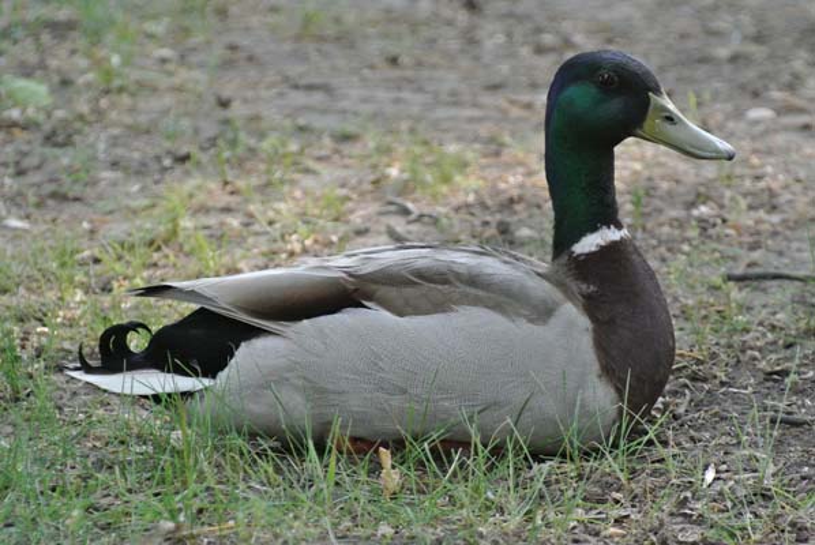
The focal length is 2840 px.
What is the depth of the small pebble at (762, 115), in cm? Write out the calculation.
Endpoints: (744, 114), (776, 113)
Physical span ≈ 16.9 cm
Apparent span = √((776 - 744)² + (114 - 113)²) = 32 px
Distance = focal length · physical span / apparent span = 2840 · 16.9 / 32 = 1499.9 cm
